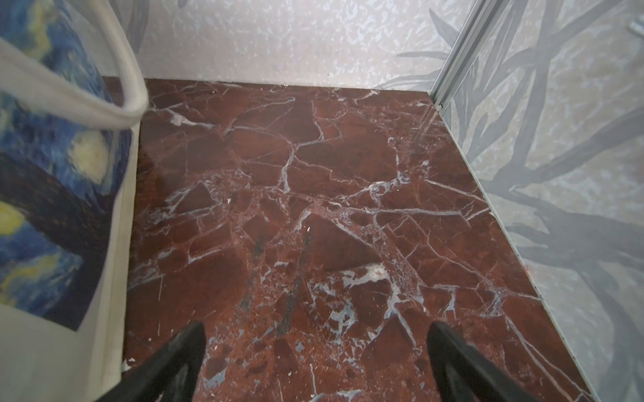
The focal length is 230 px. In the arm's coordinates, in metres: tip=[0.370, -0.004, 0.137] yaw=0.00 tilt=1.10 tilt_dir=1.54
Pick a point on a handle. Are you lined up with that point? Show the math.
Handle: at (61, 102)
Spot straight below the gripper: (304, 357)
Gap right in the image ≈ -0.119 m
Gap up in the image ≈ 0.076 m
Image right, in the arm's axes = (cos(yaw), sin(yaw)) = (cos(0.00), sin(0.00)) = (1.000, 0.000)
Image up, in the arm's axes = (-sin(yaw), cos(yaw)) = (0.000, 1.000)
Move = gap right · image right + gap up · image up = -0.119 · (1.000, 0.000) + 0.076 · (0.000, 1.000) = (-0.119, 0.076) m
Target = tip + move = (0.370, -0.004) + (-0.119, 0.076) = (0.251, 0.072) m
Length of the move = √((-0.119)² + 0.076²) = 0.141 m
Lined up (within 0.02 m)? 0.141 ≥ 0.02, so no
